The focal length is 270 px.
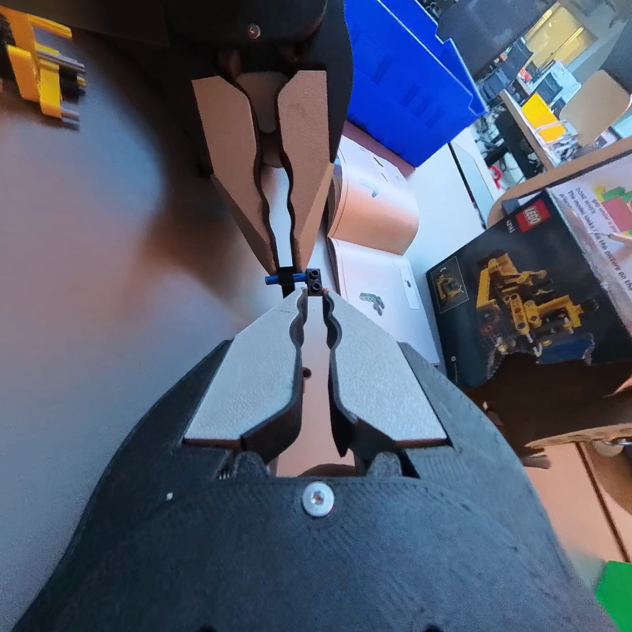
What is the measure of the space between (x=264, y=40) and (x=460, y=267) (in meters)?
0.23

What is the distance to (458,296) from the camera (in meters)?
0.26

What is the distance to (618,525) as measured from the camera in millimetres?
304

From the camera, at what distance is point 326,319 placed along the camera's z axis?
124mm

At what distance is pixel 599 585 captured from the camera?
9.45 inches

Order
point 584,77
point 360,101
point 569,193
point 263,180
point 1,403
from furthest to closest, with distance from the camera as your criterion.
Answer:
point 584,77 → point 360,101 → point 569,193 → point 263,180 → point 1,403

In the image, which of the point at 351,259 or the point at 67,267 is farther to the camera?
the point at 351,259

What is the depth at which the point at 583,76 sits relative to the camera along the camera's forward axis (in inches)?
157.25

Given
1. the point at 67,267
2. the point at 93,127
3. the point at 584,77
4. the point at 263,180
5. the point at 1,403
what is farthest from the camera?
the point at 584,77

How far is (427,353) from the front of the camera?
0.800 feet

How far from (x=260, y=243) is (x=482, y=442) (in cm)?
12.8

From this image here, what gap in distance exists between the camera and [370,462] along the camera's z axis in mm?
72

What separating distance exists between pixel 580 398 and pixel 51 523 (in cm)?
28.1

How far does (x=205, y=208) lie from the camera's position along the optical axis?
18.3 centimetres

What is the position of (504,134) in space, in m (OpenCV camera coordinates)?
(1.305, -1.249, 1.826)

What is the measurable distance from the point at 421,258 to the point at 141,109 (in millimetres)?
288

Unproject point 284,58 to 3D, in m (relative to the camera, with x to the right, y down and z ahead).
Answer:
(-0.015, -0.124, 0.128)

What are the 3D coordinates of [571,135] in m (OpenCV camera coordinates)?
(1.580, -1.118, 1.636)

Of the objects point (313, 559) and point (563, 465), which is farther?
point (563, 465)

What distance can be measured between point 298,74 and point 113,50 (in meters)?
0.18

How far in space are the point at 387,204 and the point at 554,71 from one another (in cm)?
535.6

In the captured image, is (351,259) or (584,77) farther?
(584,77)

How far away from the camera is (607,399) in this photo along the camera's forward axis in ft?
0.54
